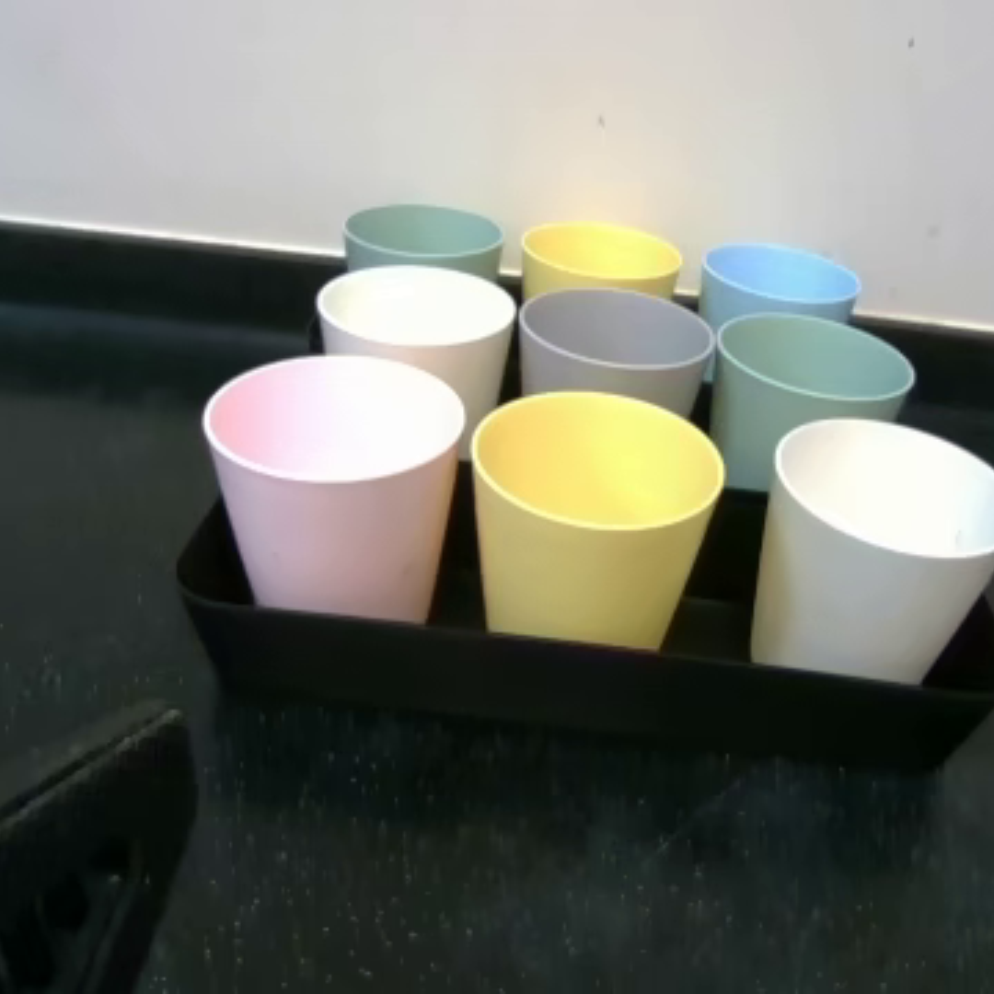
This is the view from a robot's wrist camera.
### If the green cup at [440, 233] were put where the pink cup at [329, 426] is and the pink cup at [329, 426] where the green cup at [440, 233] is, would the pink cup at [329, 426] be moving away from the camera?
yes

### Which side of the image centre is crowded by the pink cup at [329, 426], left or right?
left

### Should a rope on the black tray at [686, 694] be pulled rightwards to centre it in the frame?
no

### If you swept your eyes down from the top edge of the picture, which of the green cup at [440, 233] or the pink cup at [329, 426] would you come to first?
the green cup

### If the black tray at [686, 694] were nudged away from the picture's centre line, which way would it travel, right or left?
right

